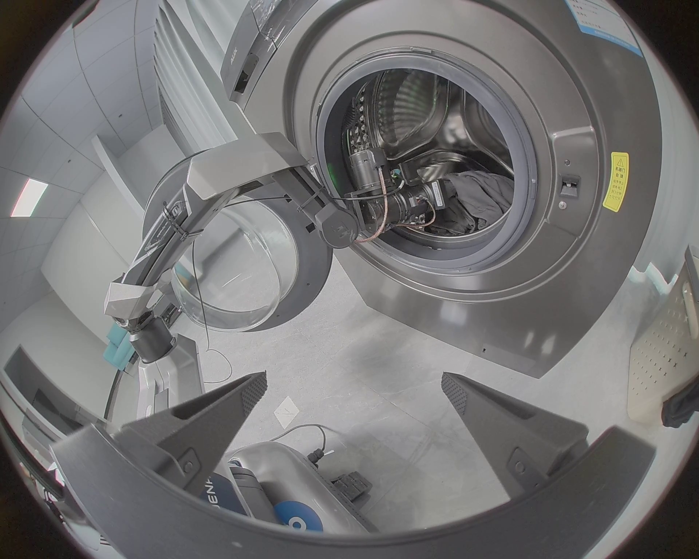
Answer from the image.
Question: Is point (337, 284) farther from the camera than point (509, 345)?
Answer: yep

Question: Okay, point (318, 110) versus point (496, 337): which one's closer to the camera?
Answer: point (318, 110)

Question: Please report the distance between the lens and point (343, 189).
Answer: 340 millimeters

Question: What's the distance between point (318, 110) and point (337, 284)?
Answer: 753 millimeters

